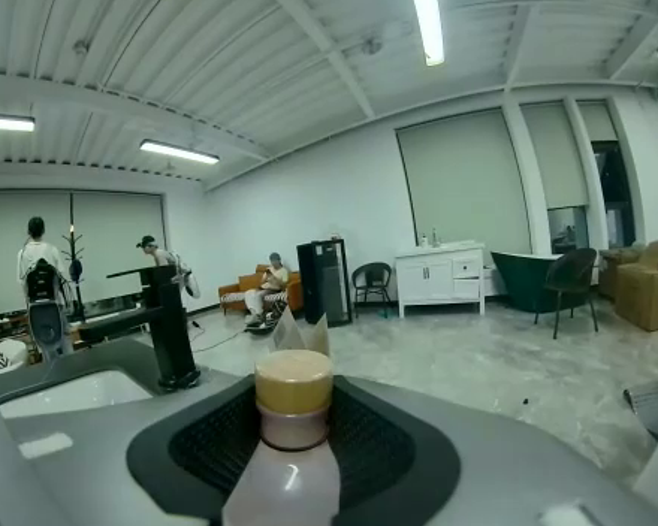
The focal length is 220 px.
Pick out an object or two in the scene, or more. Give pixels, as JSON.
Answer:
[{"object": "pale plastic bottle", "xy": [284, 490]}]

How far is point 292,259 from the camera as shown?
3669 mm

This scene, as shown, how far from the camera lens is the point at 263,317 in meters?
2.804

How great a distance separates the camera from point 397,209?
296.6 cm

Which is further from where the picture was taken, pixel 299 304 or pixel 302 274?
pixel 299 304

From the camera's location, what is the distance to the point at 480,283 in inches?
86.67

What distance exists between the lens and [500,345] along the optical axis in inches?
58.43

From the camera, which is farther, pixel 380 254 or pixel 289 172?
pixel 289 172

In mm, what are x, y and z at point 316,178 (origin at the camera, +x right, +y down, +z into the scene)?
(-180, -1298, 3359)

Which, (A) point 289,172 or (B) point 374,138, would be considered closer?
(B) point 374,138

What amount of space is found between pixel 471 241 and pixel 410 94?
197.6cm

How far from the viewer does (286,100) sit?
2.335 m

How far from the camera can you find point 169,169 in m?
3.250

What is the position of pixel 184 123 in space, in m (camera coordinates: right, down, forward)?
(-1.664, -1.687, 2.124)

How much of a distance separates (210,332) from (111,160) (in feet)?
9.926

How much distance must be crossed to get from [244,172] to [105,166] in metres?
2.367

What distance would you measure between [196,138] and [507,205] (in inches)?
158.04

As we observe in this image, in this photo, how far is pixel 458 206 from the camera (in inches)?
106.20
